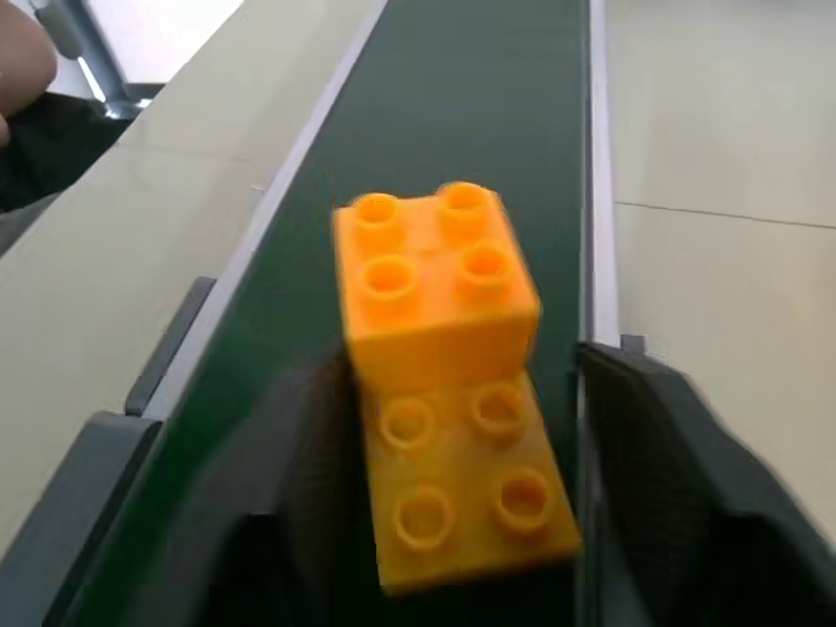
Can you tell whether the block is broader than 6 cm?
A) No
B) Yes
A
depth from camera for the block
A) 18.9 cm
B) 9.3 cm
B
